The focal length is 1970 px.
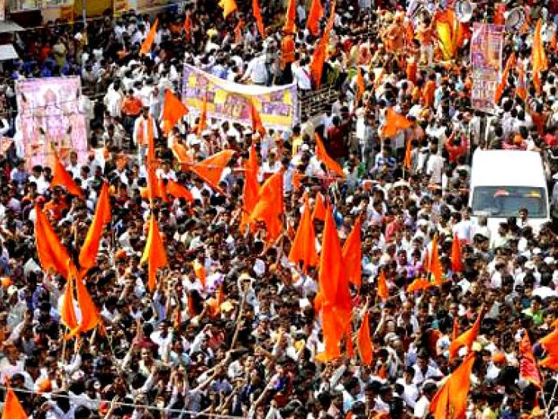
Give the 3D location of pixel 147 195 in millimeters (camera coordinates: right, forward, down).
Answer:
(-1349, 20146, -147)

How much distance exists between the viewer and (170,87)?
2438cm

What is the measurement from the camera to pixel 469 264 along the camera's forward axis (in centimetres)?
1800

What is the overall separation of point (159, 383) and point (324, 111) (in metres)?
9.22

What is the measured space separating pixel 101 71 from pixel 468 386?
14.0m

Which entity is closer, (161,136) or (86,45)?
(161,136)

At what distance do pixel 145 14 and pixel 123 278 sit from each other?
13240mm

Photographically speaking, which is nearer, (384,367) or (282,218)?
(384,367)

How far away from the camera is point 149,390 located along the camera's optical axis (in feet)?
49.9

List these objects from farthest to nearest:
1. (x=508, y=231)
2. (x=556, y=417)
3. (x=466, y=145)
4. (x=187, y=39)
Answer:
(x=187, y=39) > (x=466, y=145) > (x=508, y=231) > (x=556, y=417)

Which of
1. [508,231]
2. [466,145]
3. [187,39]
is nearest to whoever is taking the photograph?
[508,231]

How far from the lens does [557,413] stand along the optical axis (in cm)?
1459

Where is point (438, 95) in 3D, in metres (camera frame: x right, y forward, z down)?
(1.96, 24.16, -1.40)

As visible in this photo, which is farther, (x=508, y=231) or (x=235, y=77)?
(x=235, y=77)

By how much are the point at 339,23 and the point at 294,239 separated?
36.9 ft

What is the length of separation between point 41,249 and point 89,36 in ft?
41.5

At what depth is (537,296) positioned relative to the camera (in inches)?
664

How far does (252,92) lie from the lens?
22202mm

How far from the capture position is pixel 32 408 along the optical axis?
14.8 meters

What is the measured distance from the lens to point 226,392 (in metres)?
15.3

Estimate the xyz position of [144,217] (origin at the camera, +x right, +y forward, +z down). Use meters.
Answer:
(-1.32, 19.43, 0.08)

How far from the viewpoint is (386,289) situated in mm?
17230

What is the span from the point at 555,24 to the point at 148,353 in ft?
47.6
